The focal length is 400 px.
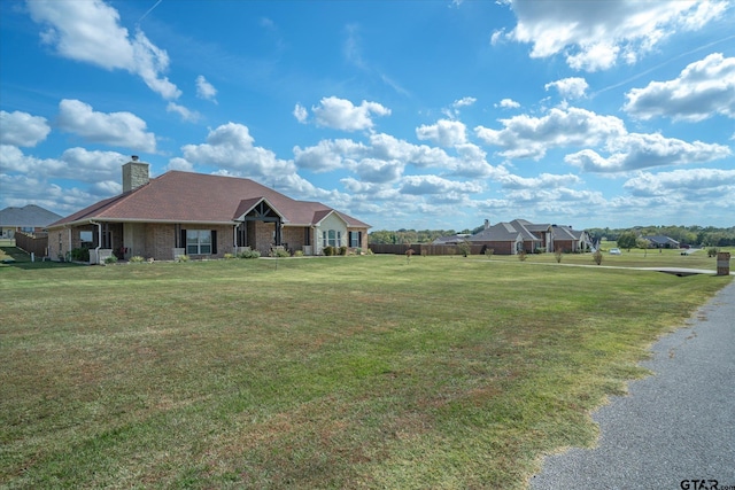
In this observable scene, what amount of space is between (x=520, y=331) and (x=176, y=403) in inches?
245

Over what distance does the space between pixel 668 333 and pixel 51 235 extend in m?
38.8

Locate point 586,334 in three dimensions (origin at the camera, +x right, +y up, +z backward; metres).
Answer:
(4.23, -1.73, -7.66)

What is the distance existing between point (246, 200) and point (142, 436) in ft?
95.3

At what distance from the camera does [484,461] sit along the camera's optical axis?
323 centimetres

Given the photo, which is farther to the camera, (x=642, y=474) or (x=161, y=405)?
(x=161, y=405)

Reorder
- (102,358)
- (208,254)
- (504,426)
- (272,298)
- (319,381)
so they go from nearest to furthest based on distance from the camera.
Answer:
(504,426) → (319,381) → (102,358) → (272,298) → (208,254)

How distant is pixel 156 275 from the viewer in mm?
18047

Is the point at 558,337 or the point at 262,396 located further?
the point at 558,337

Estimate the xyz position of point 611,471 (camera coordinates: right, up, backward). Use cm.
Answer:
(193, -179, -314)

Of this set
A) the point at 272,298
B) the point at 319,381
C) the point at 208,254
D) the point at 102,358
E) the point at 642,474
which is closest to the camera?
the point at 642,474

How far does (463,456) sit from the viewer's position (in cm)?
331

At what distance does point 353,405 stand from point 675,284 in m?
20.2

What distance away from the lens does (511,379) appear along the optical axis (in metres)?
5.12

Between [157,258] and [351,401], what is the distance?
25.0 metres

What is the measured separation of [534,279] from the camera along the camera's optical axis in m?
19.3

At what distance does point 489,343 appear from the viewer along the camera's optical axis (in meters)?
6.87

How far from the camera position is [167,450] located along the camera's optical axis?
3.40m

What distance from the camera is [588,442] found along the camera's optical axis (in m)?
3.57

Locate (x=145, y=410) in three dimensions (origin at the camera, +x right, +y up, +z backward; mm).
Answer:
(-2346, -1746, -4184)

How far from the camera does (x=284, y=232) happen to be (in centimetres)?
3353

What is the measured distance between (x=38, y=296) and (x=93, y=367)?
825 centimetres
